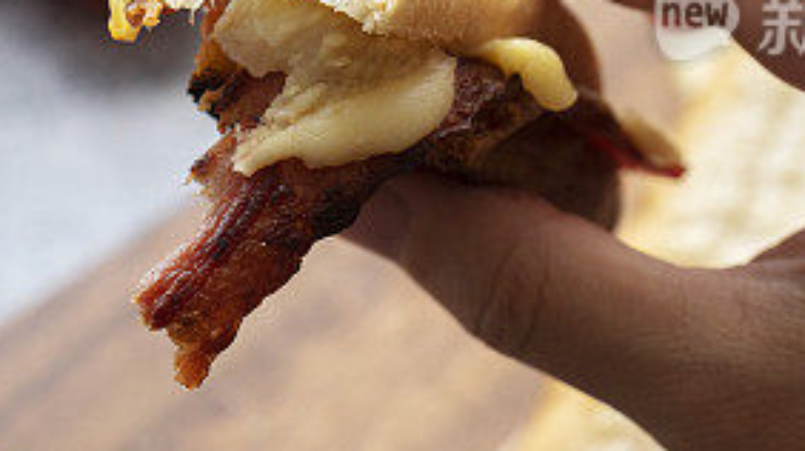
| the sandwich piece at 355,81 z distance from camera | 15.7 inches |
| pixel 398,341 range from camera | 20.9 inches |
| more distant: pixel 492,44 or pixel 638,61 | pixel 638,61 |
